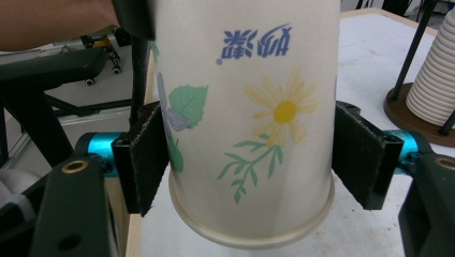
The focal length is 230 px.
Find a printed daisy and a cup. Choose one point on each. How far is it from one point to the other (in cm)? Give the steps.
Printed daisy: at (284, 104), depth ≈ 7.0 cm
Cup: at (247, 51), depth ≈ 6.4 cm
Gap across the image ≈ 1.8 cm
Depth gap = 7.0 − 6.4 = 0.6 cm
Straight-line distance = √(gap across the image² + depth gap²) = √(1.8² + 0.6²) = 1.9 cm
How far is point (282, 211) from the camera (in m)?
0.08
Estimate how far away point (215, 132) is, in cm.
7.3
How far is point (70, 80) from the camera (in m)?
0.36
